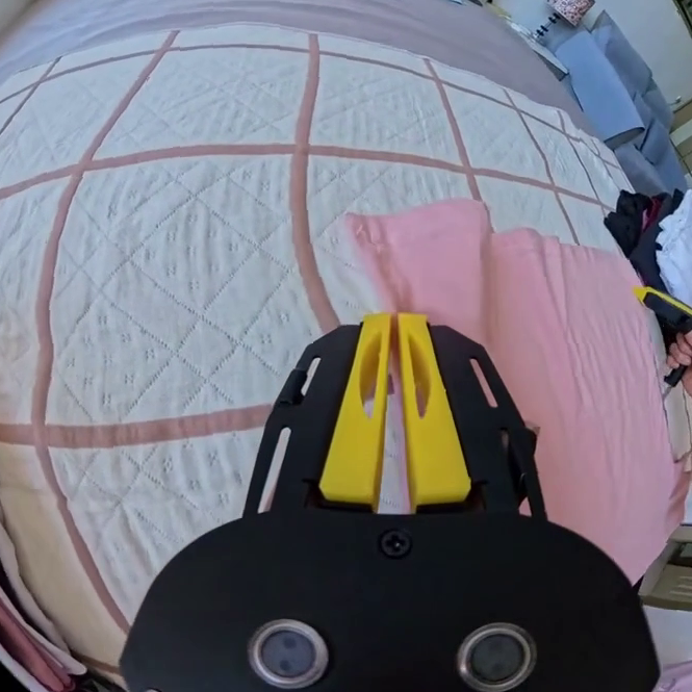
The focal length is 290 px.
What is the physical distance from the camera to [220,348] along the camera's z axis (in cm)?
20.1

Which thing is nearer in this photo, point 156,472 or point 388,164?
point 156,472

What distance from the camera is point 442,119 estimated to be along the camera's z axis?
32.7 centimetres

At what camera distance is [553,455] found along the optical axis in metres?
0.265

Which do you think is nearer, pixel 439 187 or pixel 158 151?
pixel 158 151

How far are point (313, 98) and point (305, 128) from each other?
6.2 centimetres

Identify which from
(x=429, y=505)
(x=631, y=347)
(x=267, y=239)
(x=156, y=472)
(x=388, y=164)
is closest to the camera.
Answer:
(x=429, y=505)

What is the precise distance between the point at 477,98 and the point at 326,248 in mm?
469

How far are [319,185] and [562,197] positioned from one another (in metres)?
0.449

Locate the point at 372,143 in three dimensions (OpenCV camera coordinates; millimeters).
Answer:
(24, -225, 277)

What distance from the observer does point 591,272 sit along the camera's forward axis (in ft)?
1.186

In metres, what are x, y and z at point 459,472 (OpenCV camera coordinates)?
(0.027, 0.032, 0.065)

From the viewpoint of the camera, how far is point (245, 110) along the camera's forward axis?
240mm

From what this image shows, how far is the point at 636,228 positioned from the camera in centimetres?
39.4

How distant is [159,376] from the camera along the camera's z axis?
0.607 feet

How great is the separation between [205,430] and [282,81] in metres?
0.381

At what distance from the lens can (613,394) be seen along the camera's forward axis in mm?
321

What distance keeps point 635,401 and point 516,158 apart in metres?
0.473

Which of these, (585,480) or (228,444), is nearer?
(228,444)

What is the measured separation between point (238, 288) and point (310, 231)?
0.078 metres

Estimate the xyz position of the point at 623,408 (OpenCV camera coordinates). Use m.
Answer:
(0.437, 0.113, 0.326)

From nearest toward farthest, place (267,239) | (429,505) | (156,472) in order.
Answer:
(429,505) → (156,472) → (267,239)

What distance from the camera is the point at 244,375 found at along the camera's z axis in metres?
0.202
